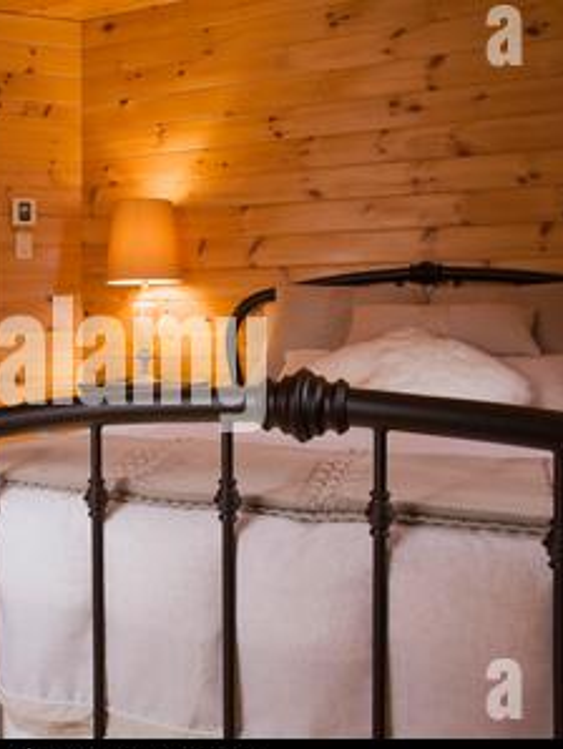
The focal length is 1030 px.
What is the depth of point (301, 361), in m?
3.436
